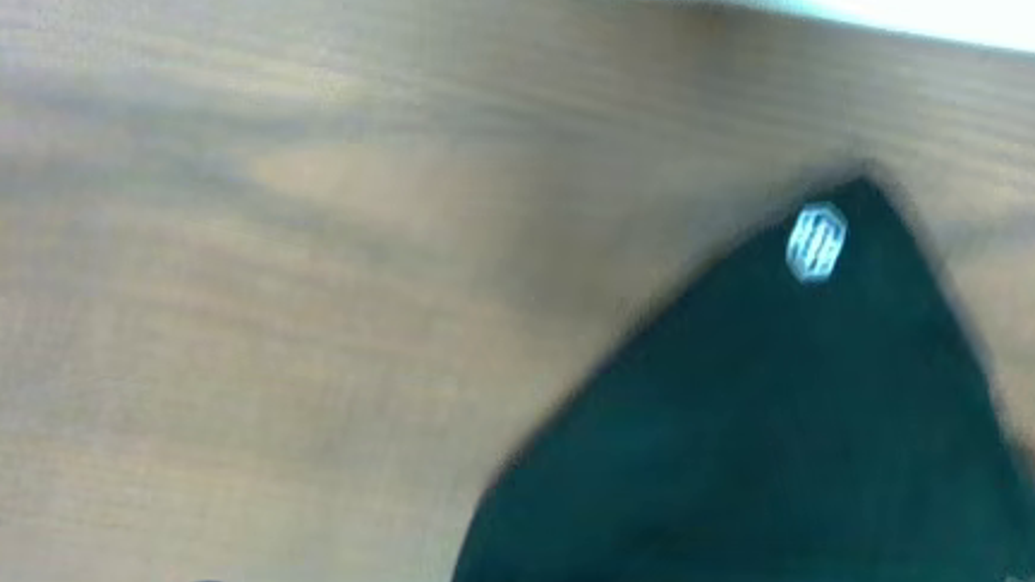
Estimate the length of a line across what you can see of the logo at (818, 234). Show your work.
Physical span ≈ 2.7 cm
Edge pixels: (800, 278), (830, 208)
Span in pixels = √((830 - 800)² + (278 - 208)²) = 76 px
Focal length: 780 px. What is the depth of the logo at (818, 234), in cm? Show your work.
Distance = focal length · physical span / span in pixels = 780 · 2.7 / 76 = 27.7 cm
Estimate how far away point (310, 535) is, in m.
0.268
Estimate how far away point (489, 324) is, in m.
0.283
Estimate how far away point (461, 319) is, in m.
0.283
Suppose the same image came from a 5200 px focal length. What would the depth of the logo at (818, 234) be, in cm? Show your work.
Distance = focal length · physical span / span in pixels = 5200 · 2.7 / 76 = 184.7 cm
